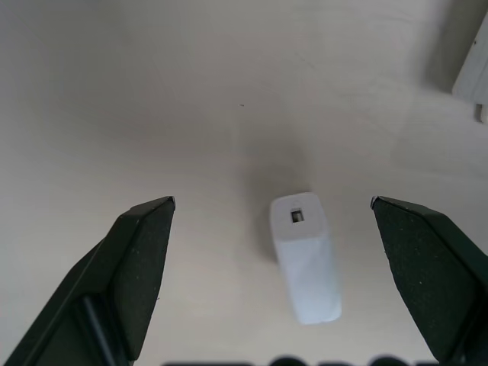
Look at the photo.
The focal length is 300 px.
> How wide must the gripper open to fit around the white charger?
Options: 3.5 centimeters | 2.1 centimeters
2.1 centimeters
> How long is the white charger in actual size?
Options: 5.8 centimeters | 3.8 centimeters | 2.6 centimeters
5.8 centimeters
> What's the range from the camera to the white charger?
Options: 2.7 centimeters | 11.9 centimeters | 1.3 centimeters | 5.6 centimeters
11.9 centimeters
